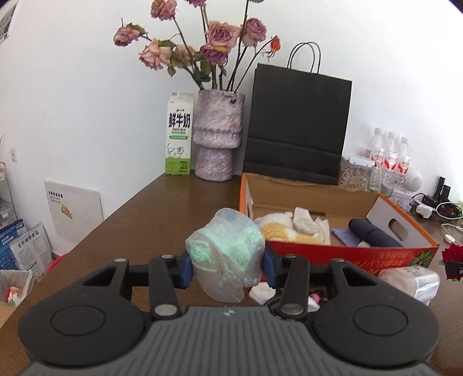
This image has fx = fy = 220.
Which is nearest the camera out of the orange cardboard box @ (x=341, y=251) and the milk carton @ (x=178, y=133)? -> The orange cardboard box
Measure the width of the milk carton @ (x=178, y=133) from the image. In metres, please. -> 0.072 m
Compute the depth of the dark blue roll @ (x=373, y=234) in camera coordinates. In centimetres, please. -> 30.2 cm
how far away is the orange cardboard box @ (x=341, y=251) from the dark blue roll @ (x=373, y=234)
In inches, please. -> 5.5 in
